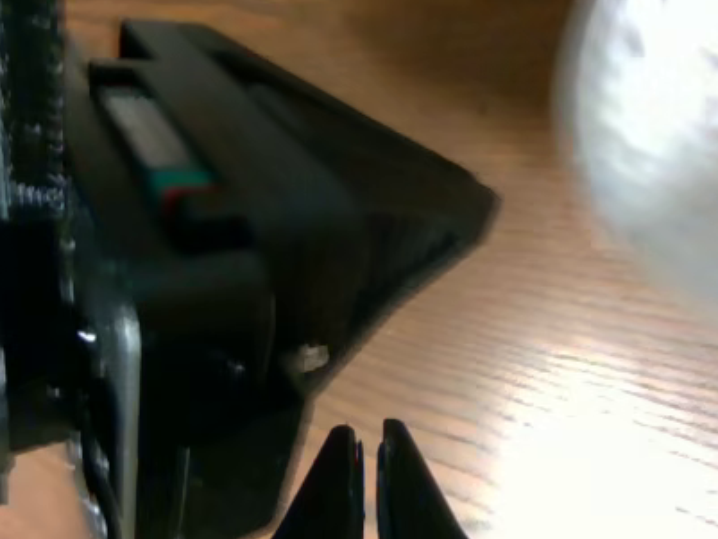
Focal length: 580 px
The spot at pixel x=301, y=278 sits 61 mm from the camera.
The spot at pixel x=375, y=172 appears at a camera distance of 101 mm.
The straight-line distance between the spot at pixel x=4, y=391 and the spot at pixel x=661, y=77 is 176 mm.
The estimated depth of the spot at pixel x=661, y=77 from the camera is 166 mm.
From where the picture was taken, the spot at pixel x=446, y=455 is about 217 mm away.
